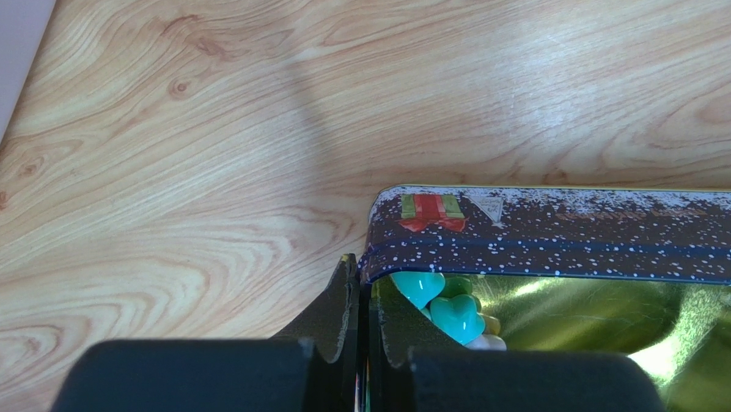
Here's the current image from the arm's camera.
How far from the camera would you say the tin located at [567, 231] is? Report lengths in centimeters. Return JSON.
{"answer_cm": 10.7}

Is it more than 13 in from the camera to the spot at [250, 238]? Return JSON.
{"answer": false}

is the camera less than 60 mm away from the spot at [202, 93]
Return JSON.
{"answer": false}

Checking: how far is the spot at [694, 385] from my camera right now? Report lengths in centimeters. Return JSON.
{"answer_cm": 17.7}

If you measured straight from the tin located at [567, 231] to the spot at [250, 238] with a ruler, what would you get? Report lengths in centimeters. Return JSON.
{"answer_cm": 12.1}

